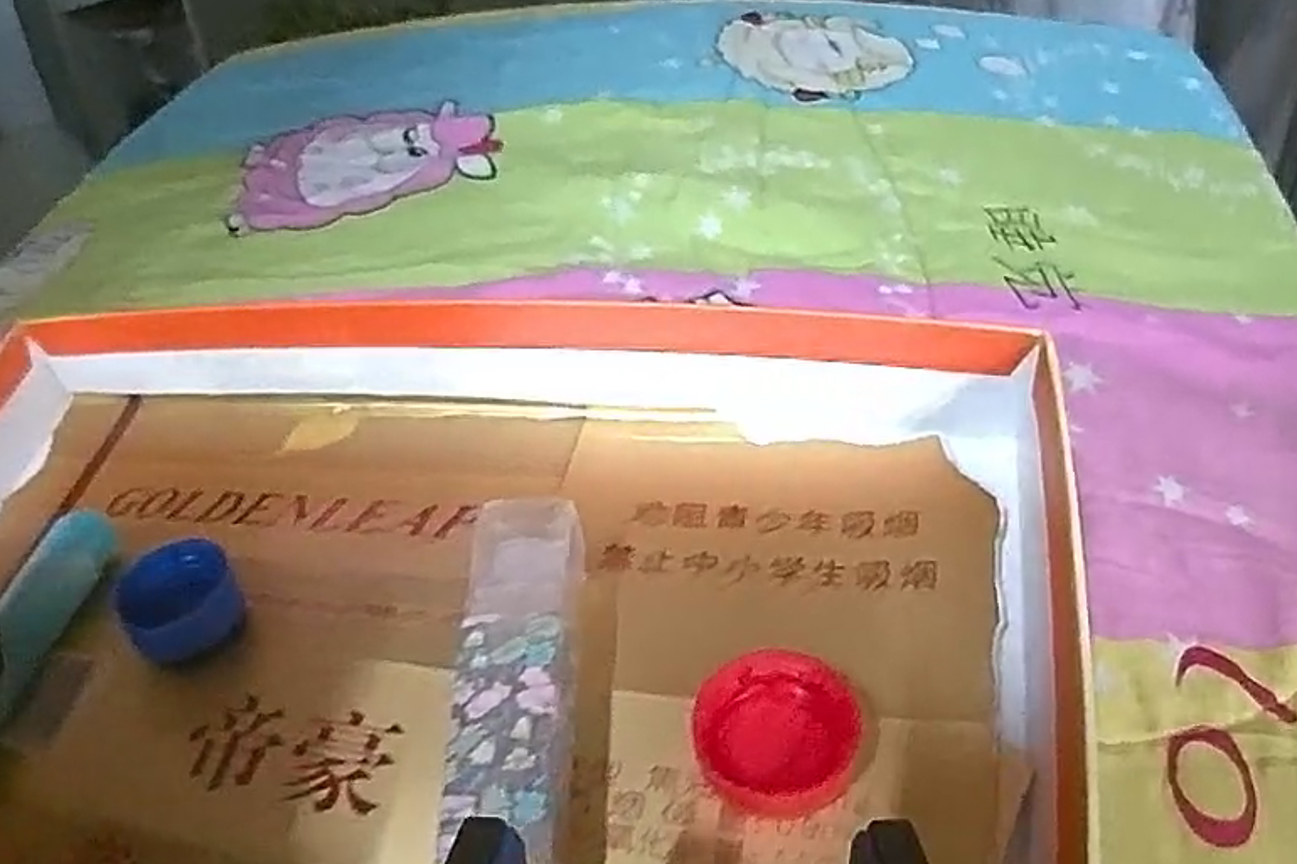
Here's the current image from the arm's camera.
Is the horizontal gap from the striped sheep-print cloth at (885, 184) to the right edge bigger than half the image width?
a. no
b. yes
a. no
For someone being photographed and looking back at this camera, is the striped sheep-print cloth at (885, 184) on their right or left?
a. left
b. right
a. left
